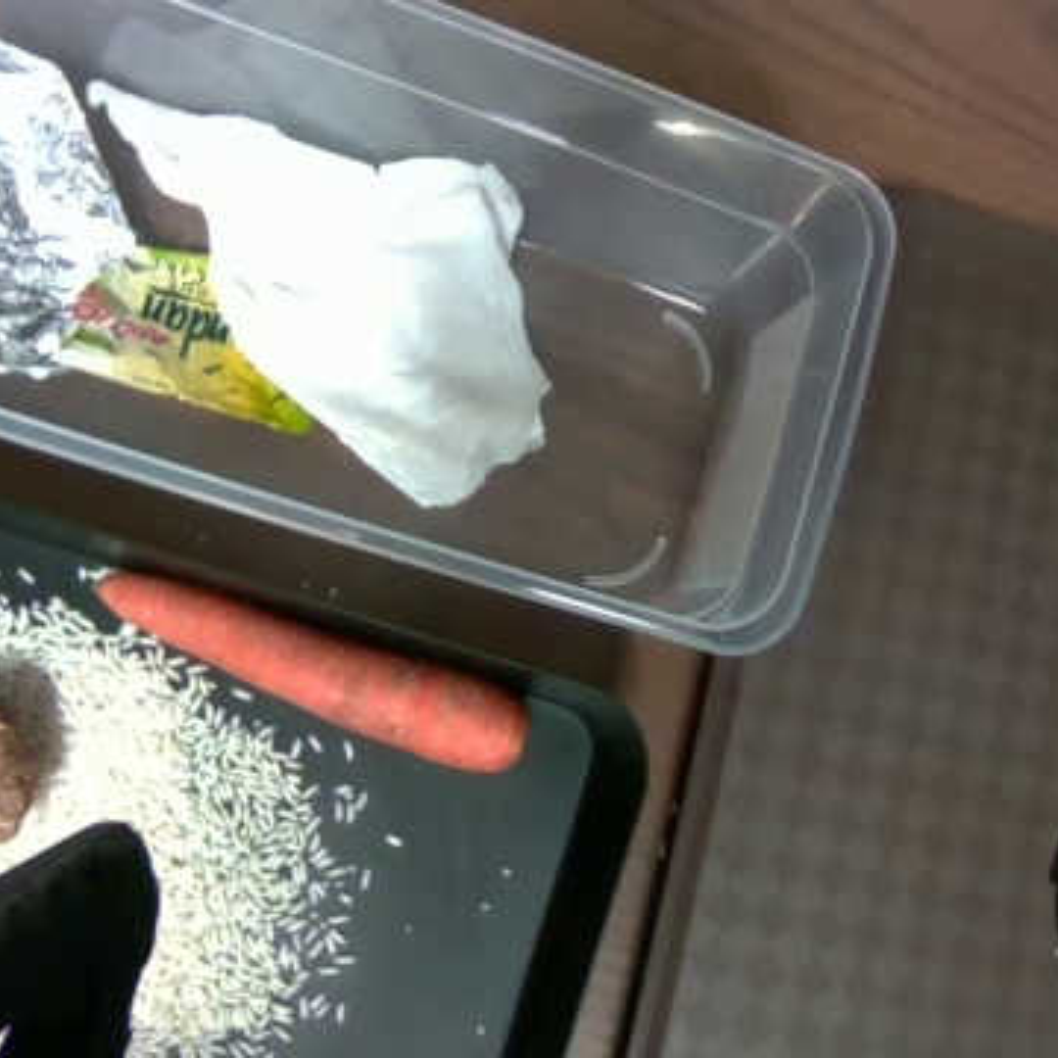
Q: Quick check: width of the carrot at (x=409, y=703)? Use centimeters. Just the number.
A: 2
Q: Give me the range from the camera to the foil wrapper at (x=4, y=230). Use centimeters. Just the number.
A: 28
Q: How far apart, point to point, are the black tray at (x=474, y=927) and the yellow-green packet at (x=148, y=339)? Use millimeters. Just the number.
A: 210
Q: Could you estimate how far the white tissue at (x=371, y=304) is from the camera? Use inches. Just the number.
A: 11
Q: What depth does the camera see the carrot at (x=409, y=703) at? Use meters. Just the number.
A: 0.28
